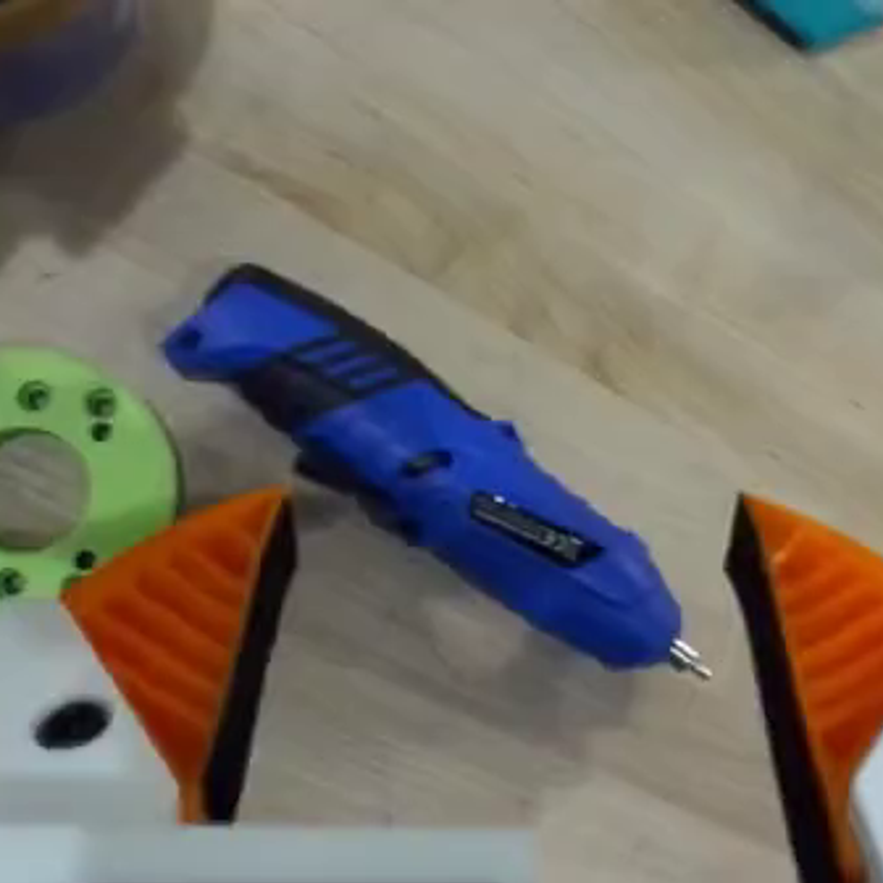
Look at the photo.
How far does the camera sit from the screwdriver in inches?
12.3 in
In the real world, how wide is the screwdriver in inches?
2.0 in
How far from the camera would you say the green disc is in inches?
12.3 in
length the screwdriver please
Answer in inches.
9.1 in
